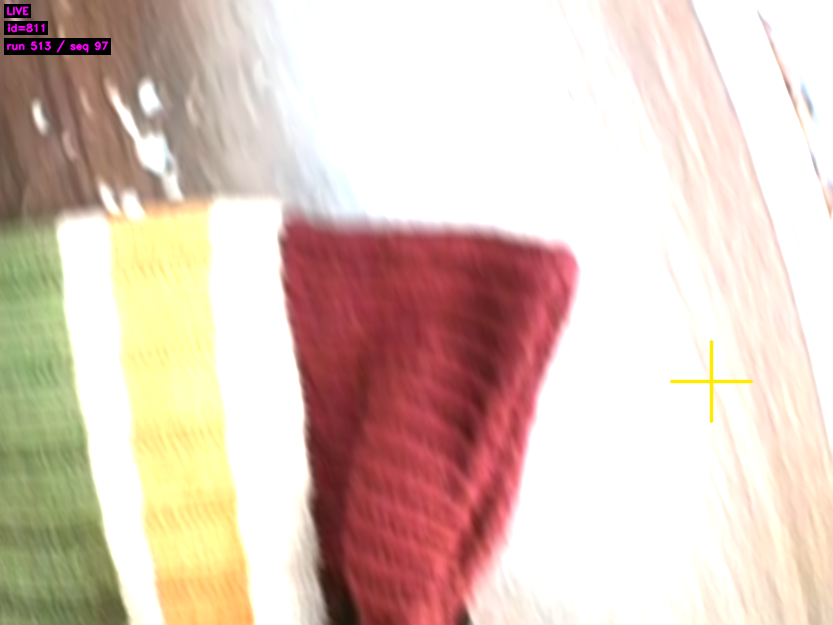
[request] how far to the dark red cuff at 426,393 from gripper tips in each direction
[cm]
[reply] Your fingertips get to the dark red cuff at 426,393 if you move the hand 0.3 centimeters to the right, 3.4 centimeters up and 0.9 centimeters forward.
